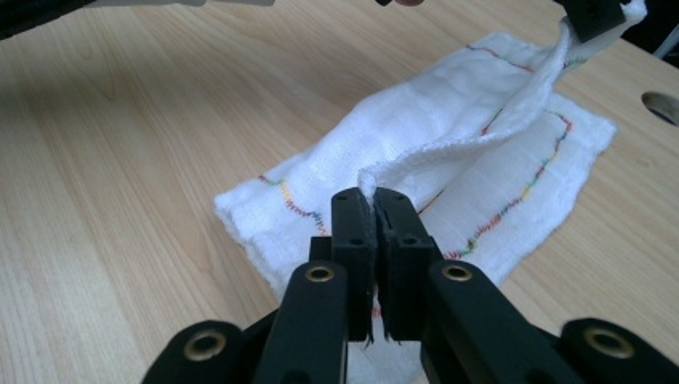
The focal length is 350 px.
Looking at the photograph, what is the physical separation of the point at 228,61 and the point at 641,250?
12.09 inches

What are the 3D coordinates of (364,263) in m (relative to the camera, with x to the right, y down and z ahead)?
(0.006, 0.016, 0.076)

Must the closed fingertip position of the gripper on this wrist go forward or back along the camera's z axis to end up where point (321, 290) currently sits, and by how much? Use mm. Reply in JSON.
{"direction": "back", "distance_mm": 48}

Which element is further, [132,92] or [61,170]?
[132,92]

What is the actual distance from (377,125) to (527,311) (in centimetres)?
13.4

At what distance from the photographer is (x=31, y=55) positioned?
0.24 m

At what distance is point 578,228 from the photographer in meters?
0.22

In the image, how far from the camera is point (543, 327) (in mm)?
176

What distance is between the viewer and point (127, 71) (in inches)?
9.54

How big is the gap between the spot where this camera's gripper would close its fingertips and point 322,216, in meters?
0.08

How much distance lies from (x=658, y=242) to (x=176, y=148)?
30.7cm

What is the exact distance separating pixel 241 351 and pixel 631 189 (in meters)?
0.29

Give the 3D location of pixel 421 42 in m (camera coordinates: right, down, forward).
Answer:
(0.076, -0.138, 0.319)

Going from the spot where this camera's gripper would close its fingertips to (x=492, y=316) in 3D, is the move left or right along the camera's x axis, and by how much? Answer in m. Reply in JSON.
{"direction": "right", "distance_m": 0.016}

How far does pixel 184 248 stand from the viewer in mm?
173

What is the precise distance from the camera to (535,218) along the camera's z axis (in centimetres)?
21.3

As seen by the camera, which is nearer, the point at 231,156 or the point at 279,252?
the point at 279,252

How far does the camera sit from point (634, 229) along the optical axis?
22.3 cm

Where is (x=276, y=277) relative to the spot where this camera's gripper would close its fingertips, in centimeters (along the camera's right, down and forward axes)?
(-3.9, 3.4, 5.3)

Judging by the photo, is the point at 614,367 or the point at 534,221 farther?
the point at 534,221

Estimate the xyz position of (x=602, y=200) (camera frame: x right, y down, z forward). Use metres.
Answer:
(0.179, 0.006, 0.234)

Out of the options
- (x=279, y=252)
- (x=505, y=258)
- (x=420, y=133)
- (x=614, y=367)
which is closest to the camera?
(x=614, y=367)

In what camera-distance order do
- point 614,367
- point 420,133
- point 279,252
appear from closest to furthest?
1. point 614,367
2. point 279,252
3. point 420,133

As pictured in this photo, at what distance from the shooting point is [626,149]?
269 millimetres

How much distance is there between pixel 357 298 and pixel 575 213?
8.24 inches

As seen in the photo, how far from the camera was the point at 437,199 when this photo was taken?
0.21 metres

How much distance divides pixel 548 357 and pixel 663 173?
0.30 metres
